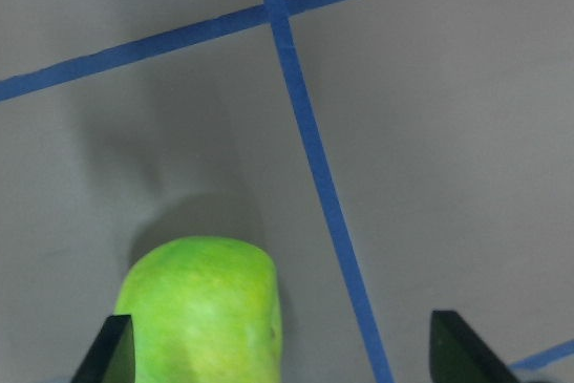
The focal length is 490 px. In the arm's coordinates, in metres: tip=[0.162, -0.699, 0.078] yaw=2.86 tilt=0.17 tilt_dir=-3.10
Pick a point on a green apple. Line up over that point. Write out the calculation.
Green apple: pixel (199, 296)
Going straight down, the gripper lands at: (256, 282)
Error right in the image ≈ -0.023 m
Error up in the image ≈ -0.002 m
Image right, in the arm's axes = (cos(yaw), sin(yaw)) = (cos(2.86), sin(2.86)) = (-0.961, 0.278)
Image up, in the arm's axes = (-sin(yaw), cos(yaw)) = (-0.278, -0.961)
Move = error right × image right + error up × image up = -0.023 × (-0.961, 0.278) + (-0.002) × (-0.278, -0.961) = (0.023, -0.004) m
New position = tip + move = (0.162, -0.699) + (0.023, -0.004) = (0.185, -0.703) m
Length of the move = √(0.023² + (-0.004)²) = 0.023 m
Lined up before moving (within 0.02 m)? 0.023 ≥ 0.02, so no
